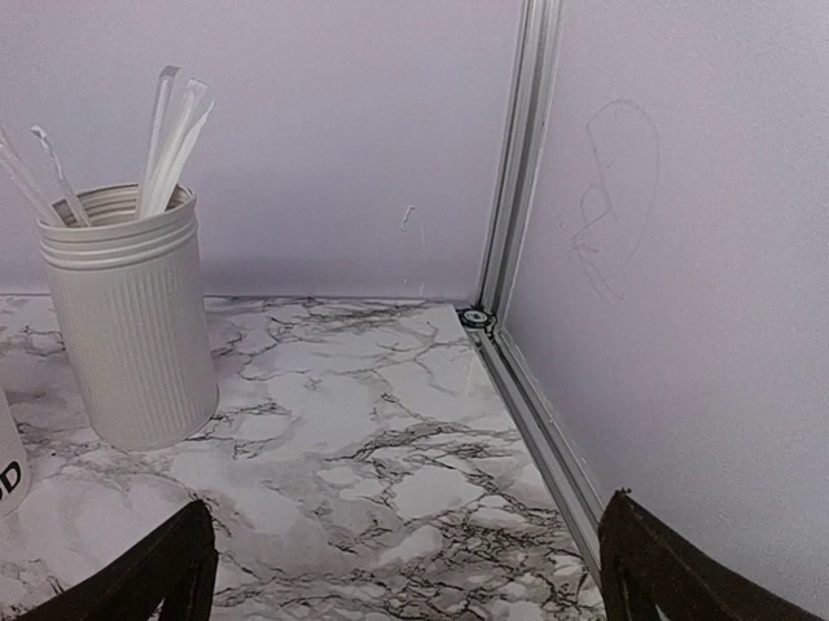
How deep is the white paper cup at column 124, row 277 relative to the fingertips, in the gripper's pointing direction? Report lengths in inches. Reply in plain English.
Looks like 5.1 inches.
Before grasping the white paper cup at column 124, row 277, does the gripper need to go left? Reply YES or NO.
YES
